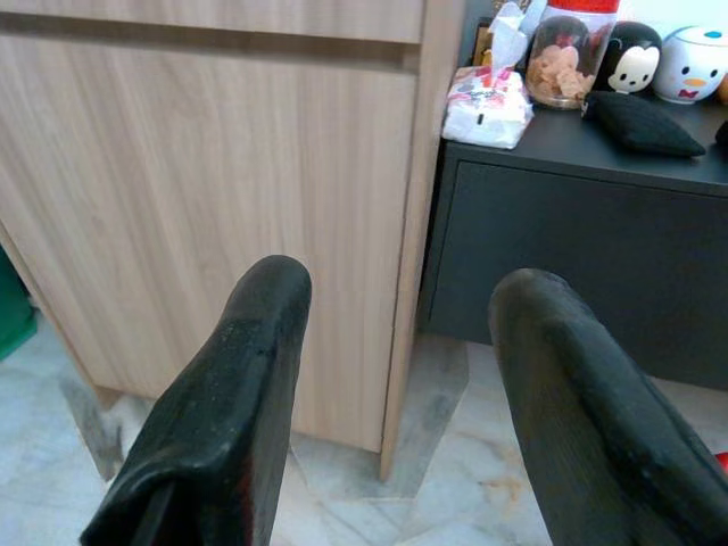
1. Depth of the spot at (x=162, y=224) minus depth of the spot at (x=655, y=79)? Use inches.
-9.3
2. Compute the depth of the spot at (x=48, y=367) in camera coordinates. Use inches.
38.6
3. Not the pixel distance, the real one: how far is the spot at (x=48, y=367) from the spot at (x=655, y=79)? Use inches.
51.3
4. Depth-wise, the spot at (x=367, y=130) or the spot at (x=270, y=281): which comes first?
spot at (x=270, y=281)
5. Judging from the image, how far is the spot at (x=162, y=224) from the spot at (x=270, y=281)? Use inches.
20.3
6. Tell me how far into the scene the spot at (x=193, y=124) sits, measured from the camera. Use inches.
17.9
